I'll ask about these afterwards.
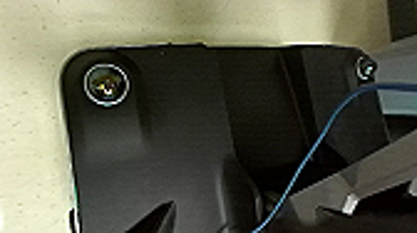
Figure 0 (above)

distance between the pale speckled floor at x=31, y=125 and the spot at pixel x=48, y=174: 0.117 m
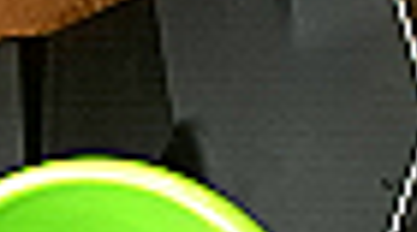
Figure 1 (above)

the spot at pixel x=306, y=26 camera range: 0.473 m
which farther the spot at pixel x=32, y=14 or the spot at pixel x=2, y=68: The spot at pixel x=32, y=14
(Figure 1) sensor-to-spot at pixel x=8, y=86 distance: 0.646 m
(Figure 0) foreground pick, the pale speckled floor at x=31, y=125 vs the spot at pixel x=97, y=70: The spot at pixel x=97, y=70
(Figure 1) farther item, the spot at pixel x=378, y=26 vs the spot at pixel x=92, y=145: The spot at pixel x=92, y=145
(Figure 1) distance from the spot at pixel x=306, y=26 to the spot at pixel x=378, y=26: 0.061 m
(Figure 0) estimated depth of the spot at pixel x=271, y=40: 0.778 m
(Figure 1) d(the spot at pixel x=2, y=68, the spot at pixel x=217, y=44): 0.289 m
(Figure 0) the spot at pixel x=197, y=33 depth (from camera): 0.669 m
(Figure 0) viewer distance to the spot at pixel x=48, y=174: 0.503 m
